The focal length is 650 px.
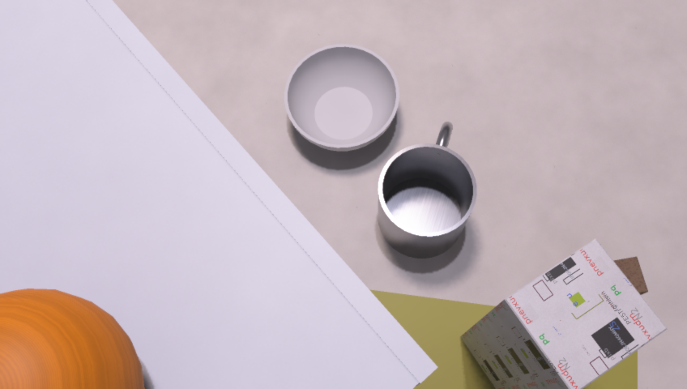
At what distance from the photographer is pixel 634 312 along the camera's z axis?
14.57 inches

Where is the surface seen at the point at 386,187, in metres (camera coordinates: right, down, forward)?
(0.038, -0.006, 0.579)

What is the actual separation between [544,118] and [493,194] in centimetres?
9.5

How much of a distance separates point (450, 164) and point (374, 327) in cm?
33.4

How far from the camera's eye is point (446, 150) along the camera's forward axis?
1.763 feet

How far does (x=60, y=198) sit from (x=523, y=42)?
51.7 cm

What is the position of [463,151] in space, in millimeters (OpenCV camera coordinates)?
(116, -42, 622)

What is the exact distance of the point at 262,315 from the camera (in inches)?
9.65

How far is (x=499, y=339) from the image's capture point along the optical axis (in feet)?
1.447

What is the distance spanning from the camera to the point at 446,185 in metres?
0.602

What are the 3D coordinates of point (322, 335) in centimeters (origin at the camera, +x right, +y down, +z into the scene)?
(-0.8, 5.3, 24.2)

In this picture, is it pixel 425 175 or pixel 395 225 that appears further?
pixel 425 175

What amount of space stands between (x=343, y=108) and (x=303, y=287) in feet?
1.339

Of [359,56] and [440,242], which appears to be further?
[359,56]

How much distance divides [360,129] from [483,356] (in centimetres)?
24.1

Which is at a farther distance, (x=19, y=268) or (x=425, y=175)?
(x=425, y=175)

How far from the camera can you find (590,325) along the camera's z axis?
369 mm

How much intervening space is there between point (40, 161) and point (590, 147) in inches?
19.80

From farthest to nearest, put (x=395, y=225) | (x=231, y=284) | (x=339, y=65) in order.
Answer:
(x=339, y=65), (x=395, y=225), (x=231, y=284)

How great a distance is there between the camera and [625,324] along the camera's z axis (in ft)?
1.208

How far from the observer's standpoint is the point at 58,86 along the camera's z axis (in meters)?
0.280

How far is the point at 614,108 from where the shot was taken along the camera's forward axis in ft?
2.065

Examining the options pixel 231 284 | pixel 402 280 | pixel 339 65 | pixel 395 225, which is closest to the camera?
pixel 231 284
